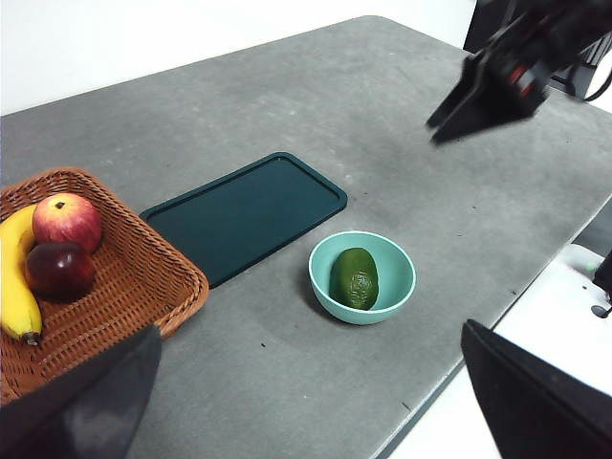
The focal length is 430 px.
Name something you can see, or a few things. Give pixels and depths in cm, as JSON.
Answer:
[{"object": "round mint-green bowl", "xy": [393, 273], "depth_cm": 51.6}]

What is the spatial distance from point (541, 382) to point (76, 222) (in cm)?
50.0

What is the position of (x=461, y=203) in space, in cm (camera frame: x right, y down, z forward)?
(22.7, -4.1, 66.7)

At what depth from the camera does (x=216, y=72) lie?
909 mm

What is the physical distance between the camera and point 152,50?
85.8 centimetres

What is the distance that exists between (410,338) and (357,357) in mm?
68

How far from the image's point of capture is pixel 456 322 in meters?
0.512

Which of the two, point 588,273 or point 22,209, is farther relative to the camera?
point 588,273

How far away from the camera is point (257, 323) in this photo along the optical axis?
0.489m

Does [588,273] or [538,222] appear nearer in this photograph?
[588,273]

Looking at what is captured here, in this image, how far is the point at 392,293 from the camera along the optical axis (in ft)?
1.651

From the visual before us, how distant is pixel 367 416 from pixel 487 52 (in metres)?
0.359

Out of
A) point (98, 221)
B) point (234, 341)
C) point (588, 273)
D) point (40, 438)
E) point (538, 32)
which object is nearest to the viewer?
point (40, 438)

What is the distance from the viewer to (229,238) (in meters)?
0.574

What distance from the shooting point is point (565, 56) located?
0.369m

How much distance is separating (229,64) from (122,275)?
0.598 metres

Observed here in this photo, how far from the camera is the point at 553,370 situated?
0.091 meters

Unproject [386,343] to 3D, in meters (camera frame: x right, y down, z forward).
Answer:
(0.082, 0.127, 0.484)
